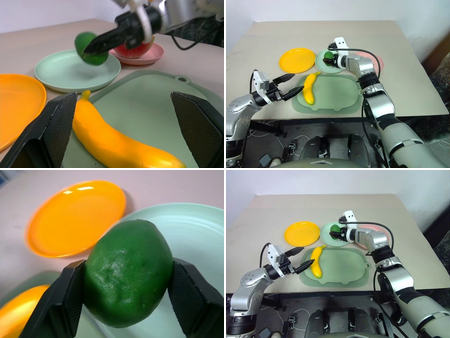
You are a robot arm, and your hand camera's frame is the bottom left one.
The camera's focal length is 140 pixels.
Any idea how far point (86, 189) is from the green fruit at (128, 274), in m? It's about 0.297 m.
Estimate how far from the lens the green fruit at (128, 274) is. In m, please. Its depth is about 0.072 m.
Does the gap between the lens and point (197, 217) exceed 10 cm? yes
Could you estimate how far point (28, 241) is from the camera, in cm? 24.3 cm.
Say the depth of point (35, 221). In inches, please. I'd estimate 11.2 in.
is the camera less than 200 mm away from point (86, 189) no
